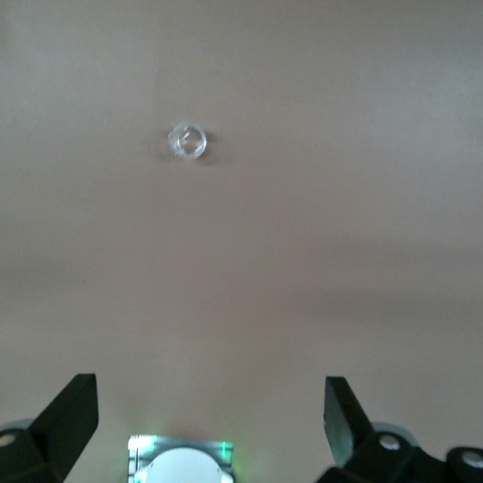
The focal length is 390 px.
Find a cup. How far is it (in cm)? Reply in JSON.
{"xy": [188, 140], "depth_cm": 58.9}
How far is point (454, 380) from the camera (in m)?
0.709
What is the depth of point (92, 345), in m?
0.678
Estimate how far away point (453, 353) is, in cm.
69.4
